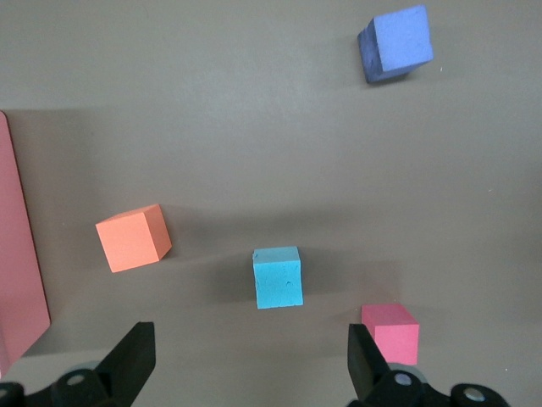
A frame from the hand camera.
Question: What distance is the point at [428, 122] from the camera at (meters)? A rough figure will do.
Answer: 0.44 metres

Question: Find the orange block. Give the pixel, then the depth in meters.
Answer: [133, 237], 0.39 metres

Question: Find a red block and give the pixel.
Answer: [389, 331]

